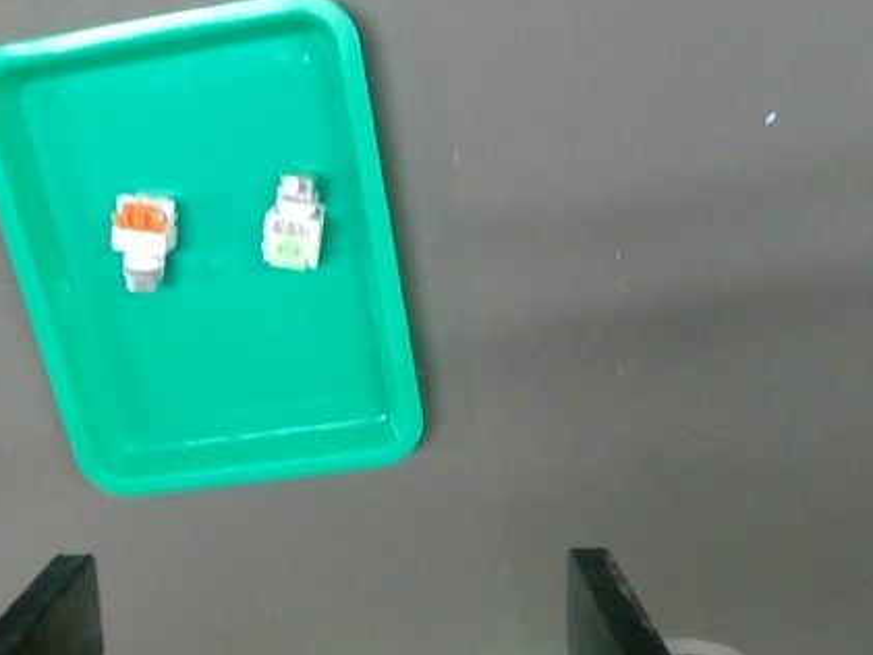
Hey, is the tray near (239, 357) within 8 inches of your fingertips right now? Yes or no?
No.

